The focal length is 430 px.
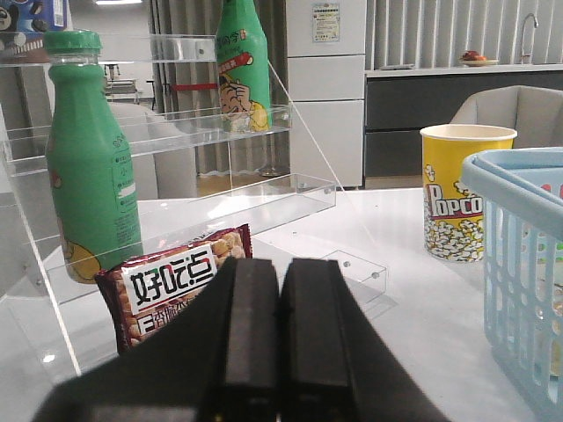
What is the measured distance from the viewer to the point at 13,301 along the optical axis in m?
0.55

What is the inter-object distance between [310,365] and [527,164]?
0.42 metres

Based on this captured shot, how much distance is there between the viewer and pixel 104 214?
0.36 metres

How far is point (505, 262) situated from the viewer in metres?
0.36

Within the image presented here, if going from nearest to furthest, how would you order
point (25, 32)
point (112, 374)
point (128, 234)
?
point (112, 374) < point (128, 234) < point (25, 32)

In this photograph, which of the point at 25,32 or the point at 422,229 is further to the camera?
the point at 422,229

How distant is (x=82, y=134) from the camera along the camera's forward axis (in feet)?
1.12

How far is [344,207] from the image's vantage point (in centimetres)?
85.2

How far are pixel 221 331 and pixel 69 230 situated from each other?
0.33 meters

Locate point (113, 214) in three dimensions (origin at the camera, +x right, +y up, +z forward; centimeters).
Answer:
(-14.2, -2.0, 36.3)

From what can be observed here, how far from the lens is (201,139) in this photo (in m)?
0.49

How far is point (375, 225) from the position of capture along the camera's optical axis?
750 millimetres

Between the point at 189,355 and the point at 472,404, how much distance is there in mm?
368

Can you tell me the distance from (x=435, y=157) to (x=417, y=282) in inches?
6.53

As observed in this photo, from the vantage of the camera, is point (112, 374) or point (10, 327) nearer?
point (112, 374)

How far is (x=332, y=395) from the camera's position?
6.7 centimetres

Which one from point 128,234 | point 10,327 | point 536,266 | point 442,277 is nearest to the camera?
point 536,266

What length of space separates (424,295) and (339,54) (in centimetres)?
293.2

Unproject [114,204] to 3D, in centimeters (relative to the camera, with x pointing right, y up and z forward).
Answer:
(-14.0, -1.1, 36.2)

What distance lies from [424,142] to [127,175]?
39.7 centimetres

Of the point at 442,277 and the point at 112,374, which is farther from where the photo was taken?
the point at 442,277

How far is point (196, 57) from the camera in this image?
0.57 m

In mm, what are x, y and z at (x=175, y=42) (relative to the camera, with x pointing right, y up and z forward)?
(-133, 186, 542)
